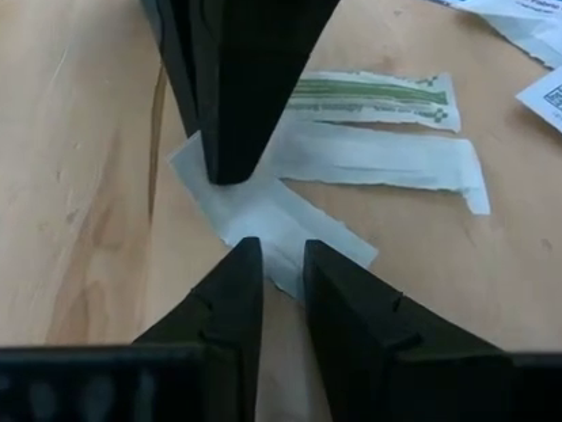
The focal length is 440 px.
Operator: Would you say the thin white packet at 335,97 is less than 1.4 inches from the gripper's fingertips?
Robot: no
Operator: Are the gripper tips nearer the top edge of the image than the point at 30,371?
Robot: yes
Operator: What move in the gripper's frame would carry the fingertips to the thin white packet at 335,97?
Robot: 0.8 inches to the right; 1.3 inches up; 1.9 inches forward
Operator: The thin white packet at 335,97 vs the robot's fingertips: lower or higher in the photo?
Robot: higher
